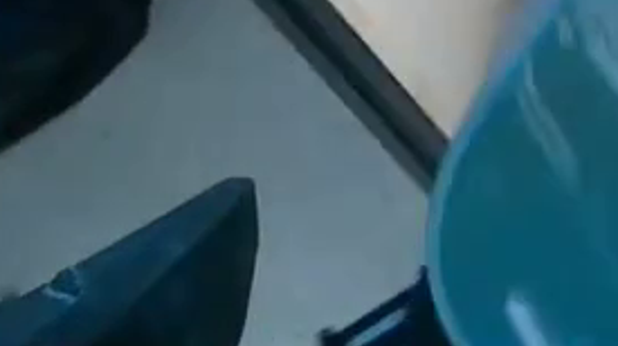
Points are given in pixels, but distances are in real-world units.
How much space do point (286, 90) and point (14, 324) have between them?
3.545ft

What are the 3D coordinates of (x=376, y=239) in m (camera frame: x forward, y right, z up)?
(1.239, 0.117, -0.109)

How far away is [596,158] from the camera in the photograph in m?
0.238

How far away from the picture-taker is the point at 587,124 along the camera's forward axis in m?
0.233

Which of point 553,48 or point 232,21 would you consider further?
point 232,21

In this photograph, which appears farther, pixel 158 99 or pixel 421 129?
pixel 158 99

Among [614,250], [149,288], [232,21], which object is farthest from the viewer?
[232,21]

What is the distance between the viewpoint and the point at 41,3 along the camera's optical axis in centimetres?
84.4

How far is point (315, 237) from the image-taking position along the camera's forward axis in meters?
1.262

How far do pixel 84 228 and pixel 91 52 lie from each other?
0.530 metres

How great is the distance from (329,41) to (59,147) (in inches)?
43.21

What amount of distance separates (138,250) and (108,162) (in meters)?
1.219

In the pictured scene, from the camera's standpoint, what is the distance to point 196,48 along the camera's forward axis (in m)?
1.134

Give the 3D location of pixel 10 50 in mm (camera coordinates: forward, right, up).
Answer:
(771, -297, 126)

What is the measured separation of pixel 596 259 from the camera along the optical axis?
0.248m

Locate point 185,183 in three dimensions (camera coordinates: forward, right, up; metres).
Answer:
(1.256, -0.198, -0.013)

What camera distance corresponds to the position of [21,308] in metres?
0.072

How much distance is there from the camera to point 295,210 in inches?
48.89

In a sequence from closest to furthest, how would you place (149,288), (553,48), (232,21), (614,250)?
(149,288) → (553,48) → (614,250) → (232,21)

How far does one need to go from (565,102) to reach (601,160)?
0.026m

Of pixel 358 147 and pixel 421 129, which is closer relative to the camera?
pixel 421 129

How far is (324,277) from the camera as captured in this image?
4.255 feet

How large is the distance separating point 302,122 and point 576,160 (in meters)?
0.933
